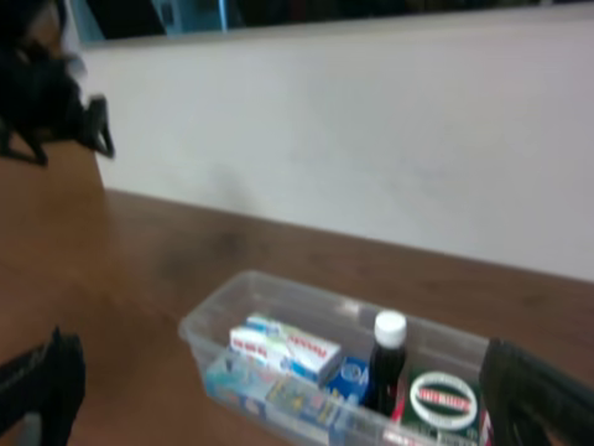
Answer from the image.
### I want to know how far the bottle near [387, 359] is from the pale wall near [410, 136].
approximately 38.8 centimeters

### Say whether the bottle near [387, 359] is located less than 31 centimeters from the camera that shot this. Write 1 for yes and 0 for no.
0

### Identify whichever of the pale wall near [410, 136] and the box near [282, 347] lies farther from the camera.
the pale wall

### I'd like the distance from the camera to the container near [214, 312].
approximately 47.1 centimeters

